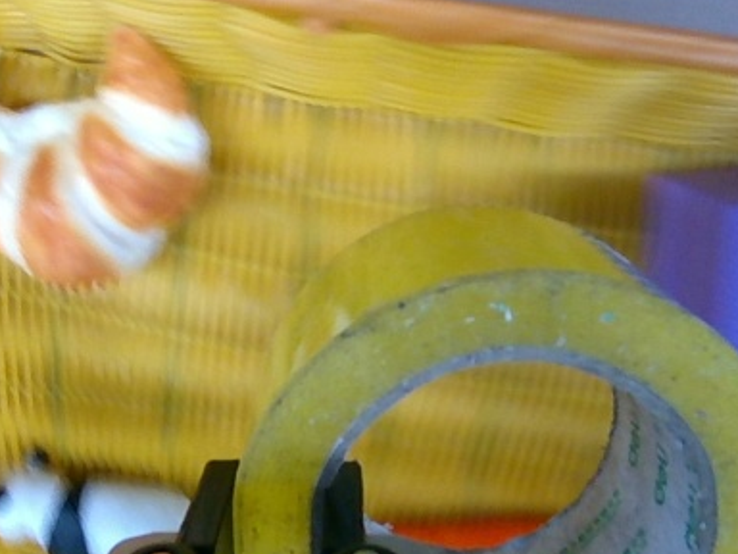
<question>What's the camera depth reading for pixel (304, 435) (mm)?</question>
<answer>~140 millimeters.</answer>
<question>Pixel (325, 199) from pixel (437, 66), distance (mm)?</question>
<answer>~76 millimeters.</answer>
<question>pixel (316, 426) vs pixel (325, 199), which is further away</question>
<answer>Pixel (325, 199).</answer>
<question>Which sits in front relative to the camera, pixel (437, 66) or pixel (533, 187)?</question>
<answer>Pixel (437, 66).</answer>
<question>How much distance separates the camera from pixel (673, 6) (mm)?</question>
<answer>~278 millimeters.</answer>
